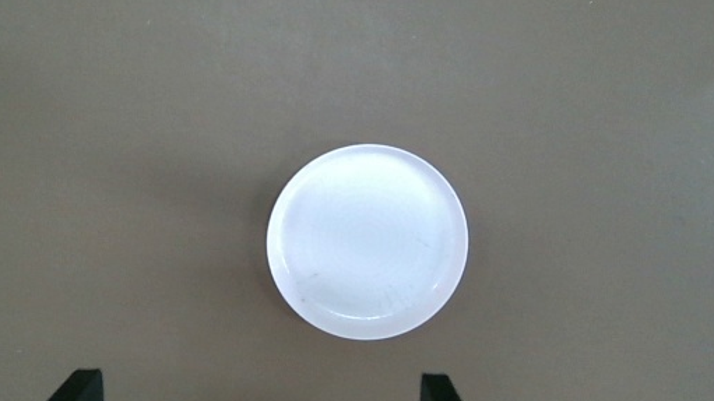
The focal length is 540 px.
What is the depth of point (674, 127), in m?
0.494
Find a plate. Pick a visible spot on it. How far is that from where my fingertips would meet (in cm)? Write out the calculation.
Where the fingertips would meet: at (267, 386), depth: about 16.4 cm
Plate: at (369, 222), depth: about 50.9 cm
Ahead = object depth - fingertip depth = 50.9 - 16.4 = 34.5 cm
Right of the fingertips: about 7.4 cm
Down from the fingertips: about -2.8 cm
Total distance = sqrt(ahead^2 + right^2 + down^2) = sqrt(34.5^2 + 7.4^2 + (-2.8)^2) = 35.4 cm
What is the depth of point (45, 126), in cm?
50.8
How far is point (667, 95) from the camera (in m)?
0.490
